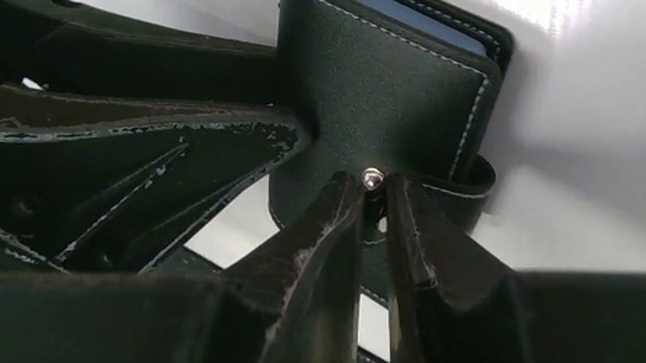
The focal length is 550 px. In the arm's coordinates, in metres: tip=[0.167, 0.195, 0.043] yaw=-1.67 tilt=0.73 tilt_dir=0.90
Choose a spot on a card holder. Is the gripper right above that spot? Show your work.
Card holder: at (390, 71)
Spot straight below the gripper: (411, 161)
Error right in the image ≈ -0.008 m
Error up in the image ≈ 0.026 m
Image right, in the arm's axes = (cos(yaw), sin(yaw)) = (cos(-1.67), sin(-1.67)) = (-0.099, -0.995)
Image up, in the arm's axes = (-sin(yaw), cos(yaw)) = (0.995, -0.099)
Move = error right × image right + error up × image up = -0.008 × (-0.099, -0.995) + 0.026 × (0.995, -0.099) = (0.027, 0.005) m
Target = tip + move = (0.167, 0.195) + (0.027, 0.005) = (0.194, 0.200) m
Length of the move = √(0.027² + 0.005²) = 0.027 m
Lined up (within 0.02 m)? 0.027 ≥ 0.02, so no
